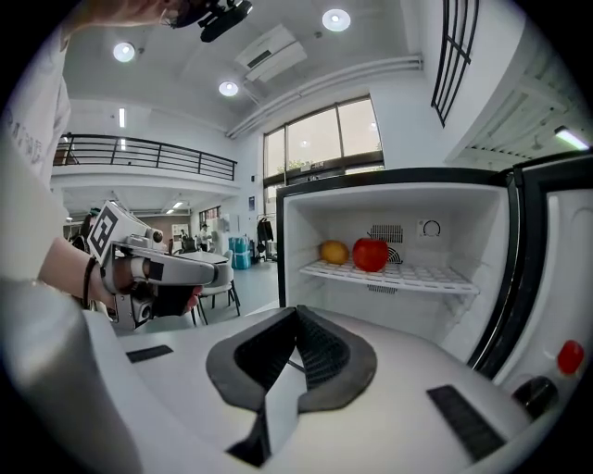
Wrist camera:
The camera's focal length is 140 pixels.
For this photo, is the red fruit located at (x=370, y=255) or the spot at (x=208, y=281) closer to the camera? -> The spot at (x=208, y=281)
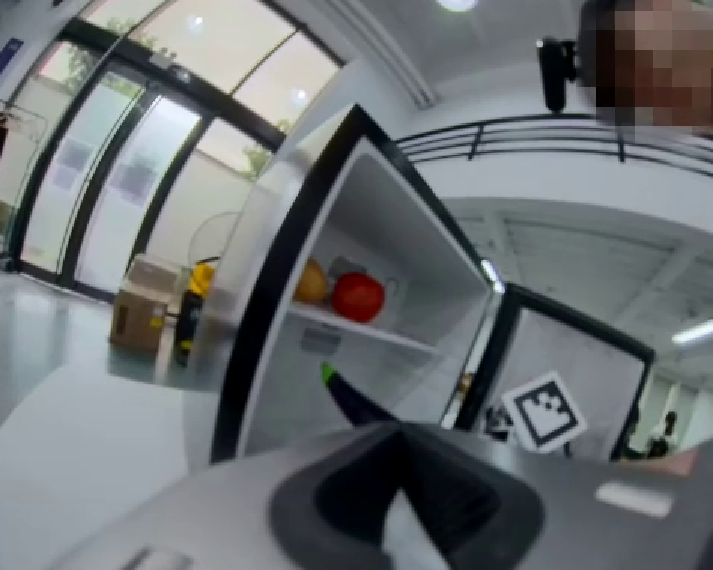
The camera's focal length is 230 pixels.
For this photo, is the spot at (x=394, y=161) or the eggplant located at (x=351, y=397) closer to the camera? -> The spot at (x=394, y=161)
